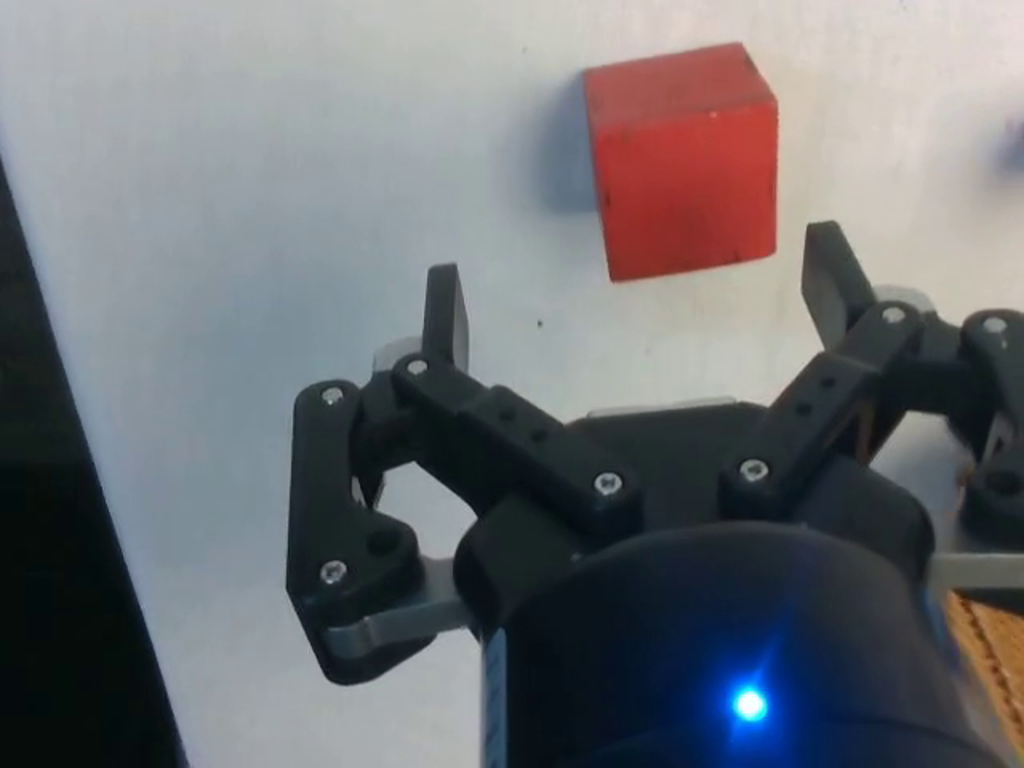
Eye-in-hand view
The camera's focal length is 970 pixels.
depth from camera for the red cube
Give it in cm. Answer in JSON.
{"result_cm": 26.9}

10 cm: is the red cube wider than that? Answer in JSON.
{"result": false}

